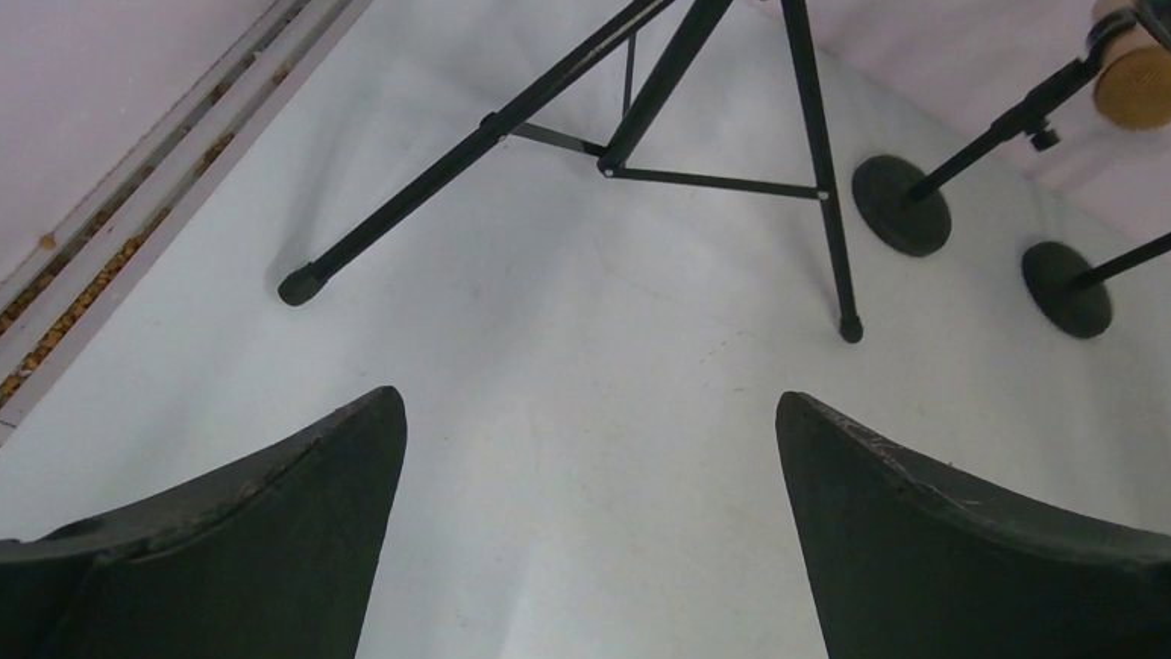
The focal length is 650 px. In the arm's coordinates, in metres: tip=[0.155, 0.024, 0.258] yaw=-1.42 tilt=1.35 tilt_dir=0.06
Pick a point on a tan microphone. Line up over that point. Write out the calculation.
Tan microphone: pixel (1145, 85)
Going straight down, the gripper lands at: (429, 549)
Error right in the picture ≈ 0.357 m
Error up in the picture ≈ 0.243 m
Picture right, in the arm's axes = (cos(yaw), sin(yaw)) = (cos(-1.42), sin(-1.42)) = (0.150, -0.989)
Picture up, in the arm's axes = (-sin(yaw), cos(yaw)) = (0.989, 0.150)
Move = error right × picture right + error up × picture up = 0.357 × (0.150, -0.989) + 0.243 × (0.989, 0.150) = (0.294, -0.317) m
New position = tip + move = (0.155, 0.024) + (0.294, -0.317) = (0.449, -0.293) m
Length of the move = √(0.294² + (-0.317)²) = 0.432 m
Already lined up (within 0.02 m)? 0.432 ≥ 0.02, so no
